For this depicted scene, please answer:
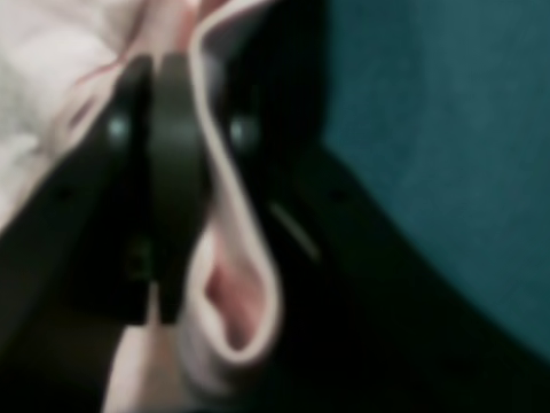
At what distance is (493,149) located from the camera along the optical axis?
0.385 feet

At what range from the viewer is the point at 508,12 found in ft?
0.371

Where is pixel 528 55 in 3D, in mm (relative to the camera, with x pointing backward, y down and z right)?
(-113, -27, 44)

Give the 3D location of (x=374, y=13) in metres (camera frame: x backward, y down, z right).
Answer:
(-0.124, -0.038, 0.019)

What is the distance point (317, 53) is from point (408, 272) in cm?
6.8

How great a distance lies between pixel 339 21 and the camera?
12.7 centimetres

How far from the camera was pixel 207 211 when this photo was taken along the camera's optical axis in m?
0.097

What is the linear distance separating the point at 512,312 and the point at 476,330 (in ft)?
0.185

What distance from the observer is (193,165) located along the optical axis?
3.67 inches

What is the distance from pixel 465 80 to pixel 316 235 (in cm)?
5.5

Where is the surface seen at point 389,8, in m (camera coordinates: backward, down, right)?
(-0.123, -0.039, 0.022)

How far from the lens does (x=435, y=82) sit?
12.0cm

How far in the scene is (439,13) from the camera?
0.388 feet

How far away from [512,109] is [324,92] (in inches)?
1.40

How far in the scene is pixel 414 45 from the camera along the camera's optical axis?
12.1 cm

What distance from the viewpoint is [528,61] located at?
11.3 cm
